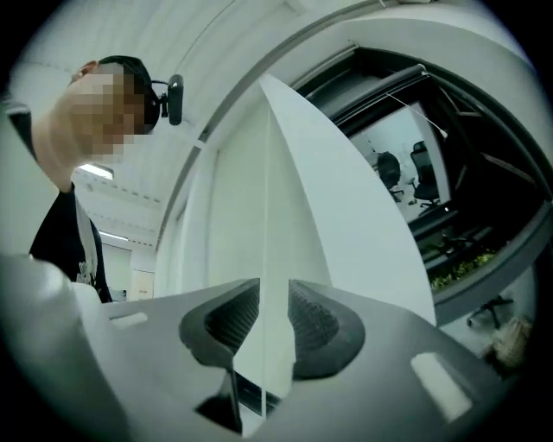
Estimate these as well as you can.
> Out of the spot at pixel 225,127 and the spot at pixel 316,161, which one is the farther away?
The spot at pixel 225,127.
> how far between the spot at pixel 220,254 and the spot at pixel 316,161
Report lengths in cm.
62.7 cm.
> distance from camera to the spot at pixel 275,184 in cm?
49.1 cm.
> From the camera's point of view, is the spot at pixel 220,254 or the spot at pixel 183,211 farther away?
The spot at pixel 183,211.
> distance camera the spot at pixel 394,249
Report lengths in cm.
11.0 cm.
